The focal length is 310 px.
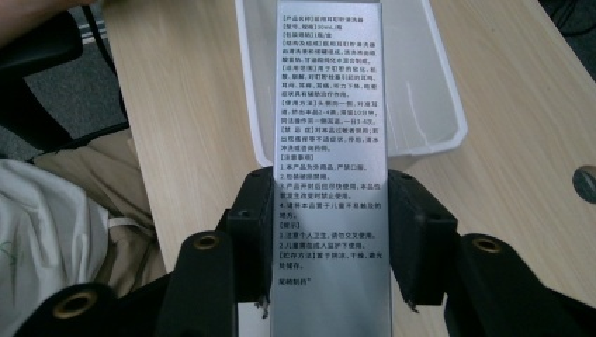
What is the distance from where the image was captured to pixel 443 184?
375mm

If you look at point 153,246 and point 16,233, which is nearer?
point 16,233

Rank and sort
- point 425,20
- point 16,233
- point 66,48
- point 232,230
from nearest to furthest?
point 232,230 → point 425,20 → point 16,233 → point 66,48

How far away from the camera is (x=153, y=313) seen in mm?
62

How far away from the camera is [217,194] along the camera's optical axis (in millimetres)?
371

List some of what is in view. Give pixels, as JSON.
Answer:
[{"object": "carton", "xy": [331, 141]}]

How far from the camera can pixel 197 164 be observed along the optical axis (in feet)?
1.247

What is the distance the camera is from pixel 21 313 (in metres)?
0.346

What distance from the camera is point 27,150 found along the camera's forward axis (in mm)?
1081

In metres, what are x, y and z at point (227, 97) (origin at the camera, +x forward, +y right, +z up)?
(0.404, -0.093, 0.093)

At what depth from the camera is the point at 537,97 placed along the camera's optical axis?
0.405 m

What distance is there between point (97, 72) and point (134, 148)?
0.911m

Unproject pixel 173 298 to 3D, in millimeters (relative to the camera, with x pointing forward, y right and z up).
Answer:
(52, -21, -22)

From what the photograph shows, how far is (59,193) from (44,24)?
233 mm

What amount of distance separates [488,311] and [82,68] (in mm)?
1447

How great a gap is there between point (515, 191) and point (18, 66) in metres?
0.656

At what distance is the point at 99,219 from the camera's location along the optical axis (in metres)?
0.424

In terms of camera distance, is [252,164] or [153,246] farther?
[153,246]
